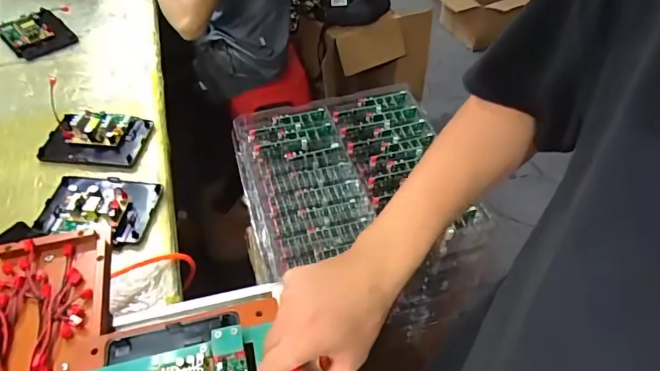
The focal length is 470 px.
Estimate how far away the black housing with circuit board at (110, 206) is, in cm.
80.7
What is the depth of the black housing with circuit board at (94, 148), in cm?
92.4
